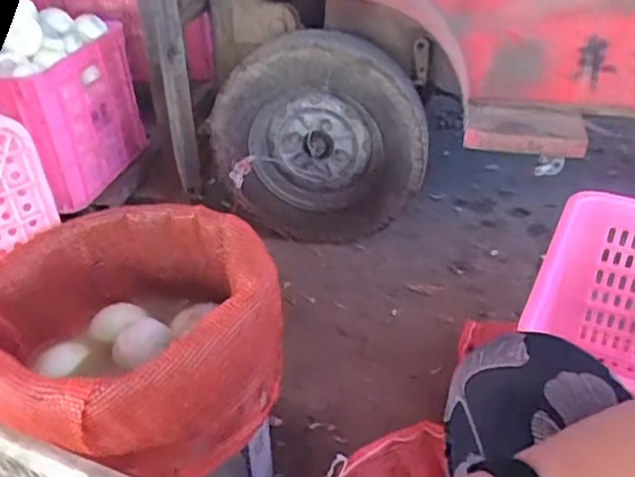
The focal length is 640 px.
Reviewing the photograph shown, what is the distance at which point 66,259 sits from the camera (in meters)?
0.76

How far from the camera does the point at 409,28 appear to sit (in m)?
1.25

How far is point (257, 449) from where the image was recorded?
783mm

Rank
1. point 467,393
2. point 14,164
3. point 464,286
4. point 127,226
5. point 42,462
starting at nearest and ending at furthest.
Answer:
point 467,393
point 42,462
point 14,164
point 127,226
point 464,286

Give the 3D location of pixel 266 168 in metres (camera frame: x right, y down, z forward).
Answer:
(-0.106, -0.143, 1.313)

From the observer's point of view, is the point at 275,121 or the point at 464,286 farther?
the point at 464,286

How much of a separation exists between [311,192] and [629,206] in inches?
25.22

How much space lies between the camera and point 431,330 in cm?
121.7

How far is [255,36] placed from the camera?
1.17 meters

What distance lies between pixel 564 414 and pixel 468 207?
1.40 m

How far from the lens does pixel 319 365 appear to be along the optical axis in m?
1.10

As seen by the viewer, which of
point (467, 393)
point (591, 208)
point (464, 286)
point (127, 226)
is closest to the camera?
point (467, 393)

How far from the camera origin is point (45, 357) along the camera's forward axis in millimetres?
745

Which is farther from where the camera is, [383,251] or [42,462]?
[383,251]

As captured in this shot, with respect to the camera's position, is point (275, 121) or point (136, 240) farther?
point (275, 121)

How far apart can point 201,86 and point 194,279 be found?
0.99 m

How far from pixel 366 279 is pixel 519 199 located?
0.64m

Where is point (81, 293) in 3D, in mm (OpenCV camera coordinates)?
(-295, 69, 800)

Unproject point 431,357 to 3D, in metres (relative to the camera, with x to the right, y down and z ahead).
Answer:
(0.204, 0.214, 1.143)

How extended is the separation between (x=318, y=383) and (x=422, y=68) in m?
0.74

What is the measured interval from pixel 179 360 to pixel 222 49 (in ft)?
2.72

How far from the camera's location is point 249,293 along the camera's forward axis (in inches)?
25.11

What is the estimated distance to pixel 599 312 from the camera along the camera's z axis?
1104mm
